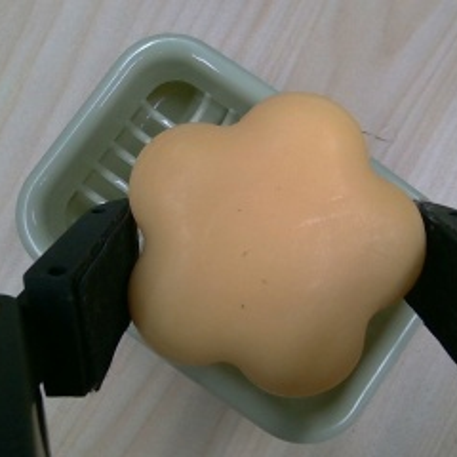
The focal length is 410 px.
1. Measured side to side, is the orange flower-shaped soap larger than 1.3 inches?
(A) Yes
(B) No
(A) Yes
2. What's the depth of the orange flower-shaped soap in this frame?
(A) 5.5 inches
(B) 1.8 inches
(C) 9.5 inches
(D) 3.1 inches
(D) 3.1 inches
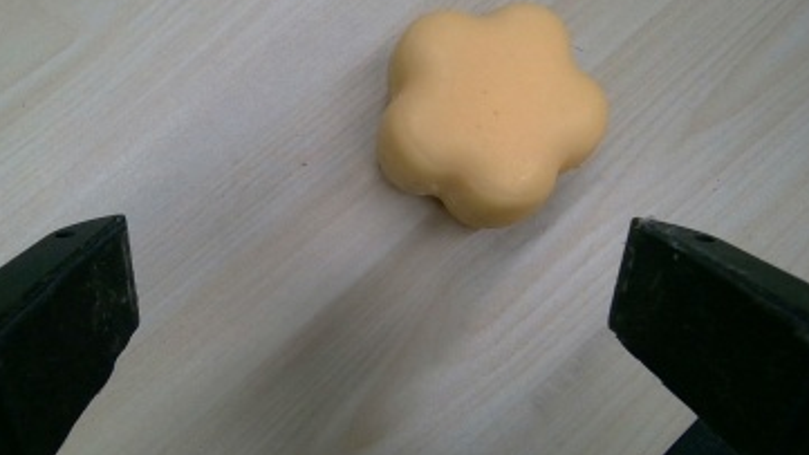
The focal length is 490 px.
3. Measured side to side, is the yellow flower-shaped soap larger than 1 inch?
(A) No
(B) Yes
(B) Yes
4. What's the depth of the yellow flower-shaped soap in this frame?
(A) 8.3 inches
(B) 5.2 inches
(B) 5.2 inches
